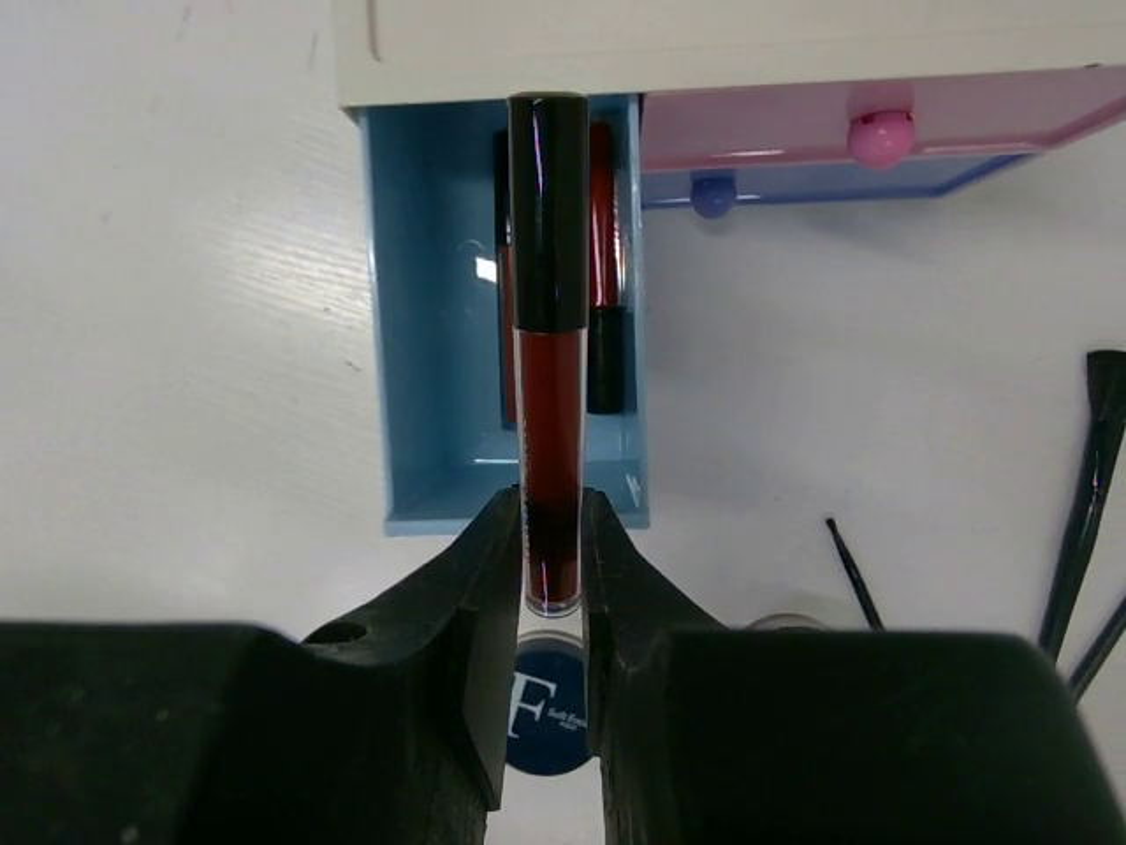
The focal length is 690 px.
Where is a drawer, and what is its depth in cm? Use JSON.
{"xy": [428, 154], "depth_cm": 22.3}
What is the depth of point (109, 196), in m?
0.338
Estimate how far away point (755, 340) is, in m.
0.336
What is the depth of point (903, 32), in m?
0.171
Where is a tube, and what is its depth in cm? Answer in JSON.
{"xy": [549, 124], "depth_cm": 10.9}
